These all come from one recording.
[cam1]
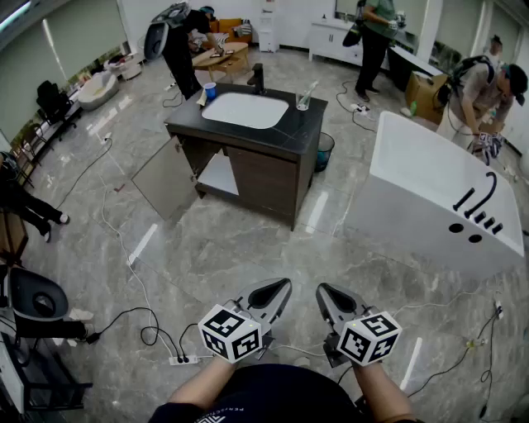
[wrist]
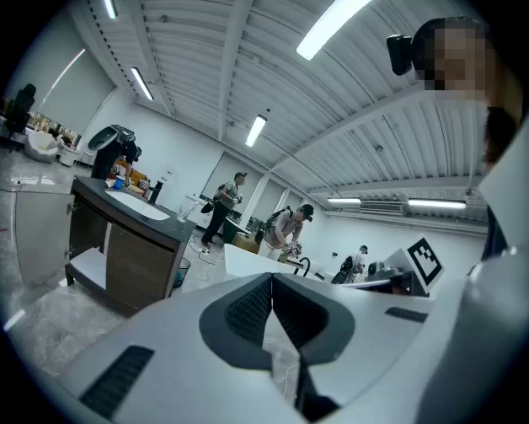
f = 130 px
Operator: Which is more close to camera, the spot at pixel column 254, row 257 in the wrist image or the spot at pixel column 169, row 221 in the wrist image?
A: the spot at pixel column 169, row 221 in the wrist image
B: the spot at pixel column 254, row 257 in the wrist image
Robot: A
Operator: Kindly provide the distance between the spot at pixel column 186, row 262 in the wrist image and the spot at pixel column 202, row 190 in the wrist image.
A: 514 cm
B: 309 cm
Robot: B
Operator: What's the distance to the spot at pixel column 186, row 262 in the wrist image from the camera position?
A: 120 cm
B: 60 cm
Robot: A
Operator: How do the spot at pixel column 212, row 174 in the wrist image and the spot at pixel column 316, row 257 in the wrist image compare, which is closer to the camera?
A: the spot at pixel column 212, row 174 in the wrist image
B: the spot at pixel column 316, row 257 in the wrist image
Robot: A
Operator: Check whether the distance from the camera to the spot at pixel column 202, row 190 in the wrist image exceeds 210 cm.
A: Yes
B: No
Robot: A
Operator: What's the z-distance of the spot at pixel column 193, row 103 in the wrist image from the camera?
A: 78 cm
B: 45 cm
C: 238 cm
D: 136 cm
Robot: C
